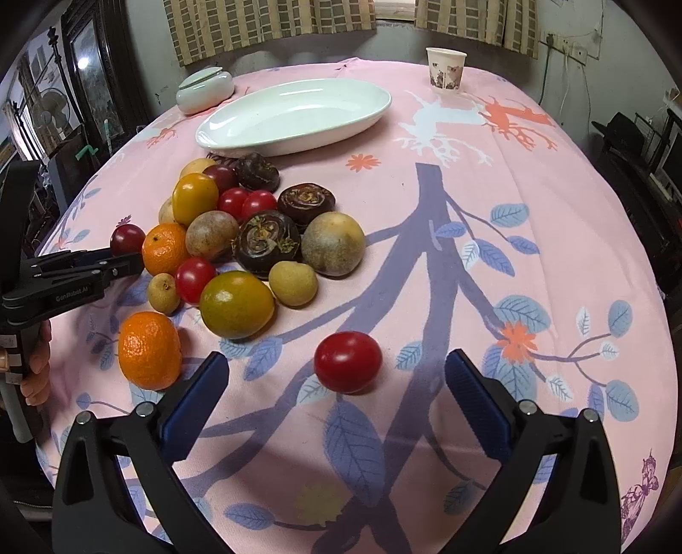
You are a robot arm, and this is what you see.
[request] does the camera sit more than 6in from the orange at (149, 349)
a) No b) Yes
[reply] a) No
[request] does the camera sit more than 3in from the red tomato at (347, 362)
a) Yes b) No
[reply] a) Yes
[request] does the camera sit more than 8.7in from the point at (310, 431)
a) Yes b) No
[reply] b) No
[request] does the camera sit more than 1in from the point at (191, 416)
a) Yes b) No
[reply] a) Yes
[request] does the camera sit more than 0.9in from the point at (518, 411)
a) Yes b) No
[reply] a) Yes
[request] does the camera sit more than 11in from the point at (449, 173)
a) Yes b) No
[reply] b) No
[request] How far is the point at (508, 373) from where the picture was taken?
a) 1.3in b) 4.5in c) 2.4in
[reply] b) 4.5in
